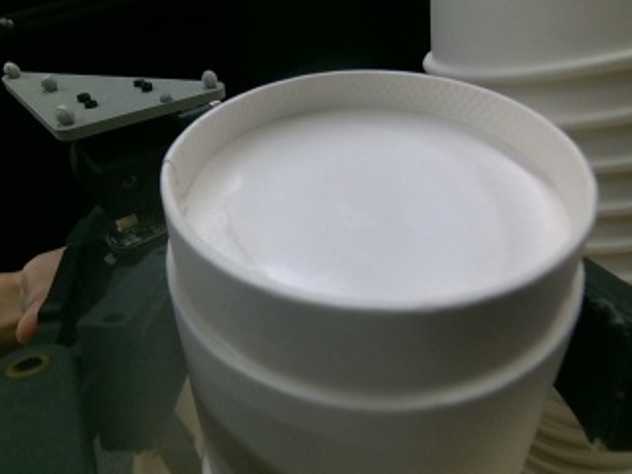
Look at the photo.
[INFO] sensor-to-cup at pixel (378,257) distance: 7 cm
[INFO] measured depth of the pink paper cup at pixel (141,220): not in view
